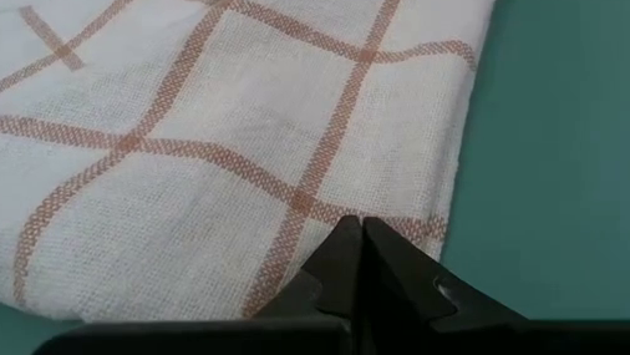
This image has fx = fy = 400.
The straight-line distance between the surface at x=166, y=303 and the surface at x=10, y=289 is 4.6 cm.
The straight-line distance between the surface at x=85, y=102 and the surface at x=567, y=285 is 15.3 cm.
The straight-line distance between the surface at x=519, y=173 and the surface at x=564, y=171 is 1.2 cm.
From the lens, the surface at x=564, y=171 is about 11.3 cm away.
In this photo, of the surface at x=85, y=102 and the surface at x=511, y=313, the more distant one is the surface at x=85, y=102.
